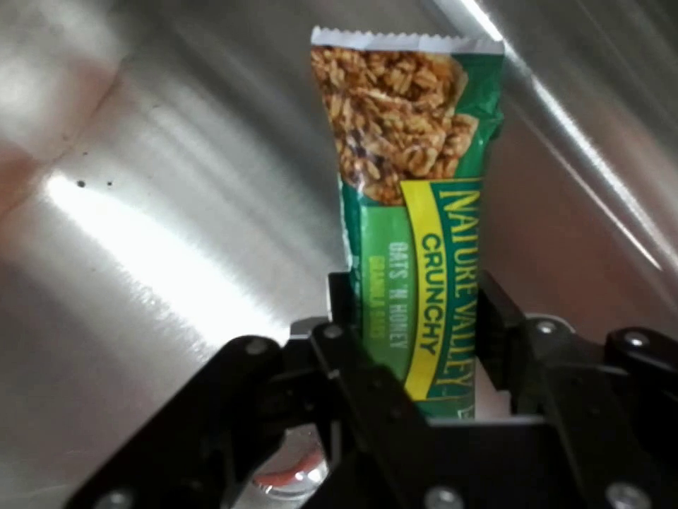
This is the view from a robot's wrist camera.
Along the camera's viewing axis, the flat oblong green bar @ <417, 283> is 0.14 metres out.
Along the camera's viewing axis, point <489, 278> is 0.16 metres out.
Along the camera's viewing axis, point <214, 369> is 0.11 metres out.
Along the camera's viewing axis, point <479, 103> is 0.14 metres out.
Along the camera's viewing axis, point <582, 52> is 0.16 metres out.
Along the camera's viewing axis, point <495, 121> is 0.14 metres out.
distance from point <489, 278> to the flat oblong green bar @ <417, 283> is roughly 0.03 metres
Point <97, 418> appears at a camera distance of 0.22 metres.
